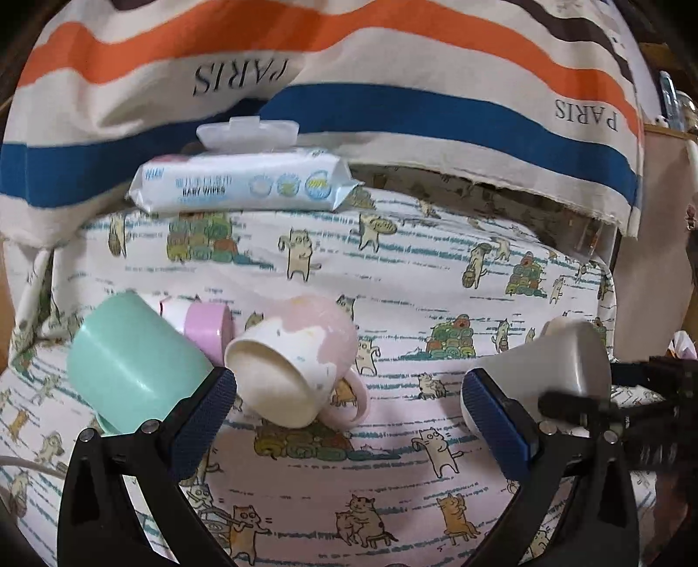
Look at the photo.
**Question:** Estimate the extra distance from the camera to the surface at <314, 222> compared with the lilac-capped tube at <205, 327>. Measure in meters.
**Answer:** About 0.032m further away.

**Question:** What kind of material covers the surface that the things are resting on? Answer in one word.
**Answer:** Fabric

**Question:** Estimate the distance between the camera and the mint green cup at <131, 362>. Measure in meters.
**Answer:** It's 0.117m away.

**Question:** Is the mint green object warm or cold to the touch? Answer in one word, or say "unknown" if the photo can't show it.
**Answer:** Unknown

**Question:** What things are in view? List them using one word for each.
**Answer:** Cups, wipes, cloth, gripper

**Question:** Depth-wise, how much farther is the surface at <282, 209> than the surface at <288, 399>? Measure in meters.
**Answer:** Something like 0.033m.

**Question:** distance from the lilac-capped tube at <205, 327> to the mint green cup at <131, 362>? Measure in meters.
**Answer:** Looks like 0.092m.

